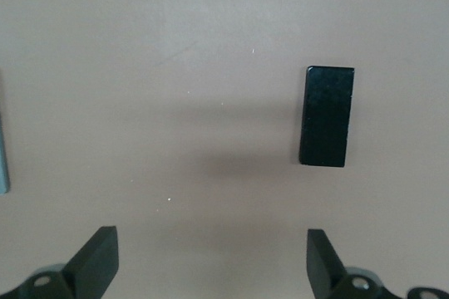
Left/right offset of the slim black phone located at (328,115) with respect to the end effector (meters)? 0.156 meters right
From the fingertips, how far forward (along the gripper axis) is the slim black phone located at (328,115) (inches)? 13.4 inches
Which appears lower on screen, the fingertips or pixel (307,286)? pixel (307,286)
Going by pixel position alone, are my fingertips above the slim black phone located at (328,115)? no
